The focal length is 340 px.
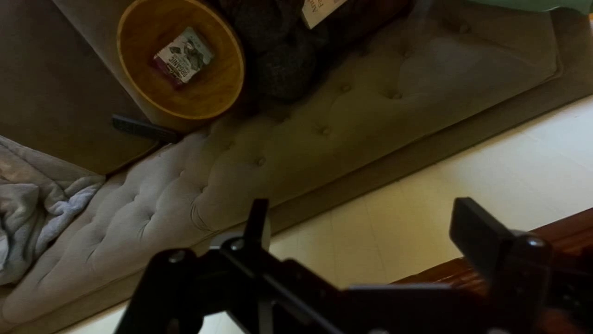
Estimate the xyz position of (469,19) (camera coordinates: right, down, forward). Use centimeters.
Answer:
(33.3, -29.0, 65.9)

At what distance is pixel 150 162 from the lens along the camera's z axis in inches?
39.82

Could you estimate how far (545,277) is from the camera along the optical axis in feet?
0.297

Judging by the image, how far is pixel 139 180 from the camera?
98.8cm

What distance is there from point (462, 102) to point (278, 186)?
0.401 metres

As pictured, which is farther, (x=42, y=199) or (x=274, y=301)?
(x=42, y=199)

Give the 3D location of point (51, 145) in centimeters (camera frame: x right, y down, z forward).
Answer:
(-71.9, -6.8, 98.8)

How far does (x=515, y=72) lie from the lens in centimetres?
62.0

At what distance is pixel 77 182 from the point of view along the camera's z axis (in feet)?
3.439

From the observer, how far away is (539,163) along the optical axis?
0.587 m

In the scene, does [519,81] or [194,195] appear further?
[194,195]

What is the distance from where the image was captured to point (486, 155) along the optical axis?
66.4 cm

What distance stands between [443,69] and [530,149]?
0.217 metres

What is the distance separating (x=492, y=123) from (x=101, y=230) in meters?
0.977

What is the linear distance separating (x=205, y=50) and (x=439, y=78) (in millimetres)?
536

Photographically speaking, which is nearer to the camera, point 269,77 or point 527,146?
point 527,146

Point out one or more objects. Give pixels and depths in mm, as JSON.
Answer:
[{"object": "wooden bowl", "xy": [217, 88], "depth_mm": 857}, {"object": "dark slim bar", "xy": [143, 129], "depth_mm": 982}]

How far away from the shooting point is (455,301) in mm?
91
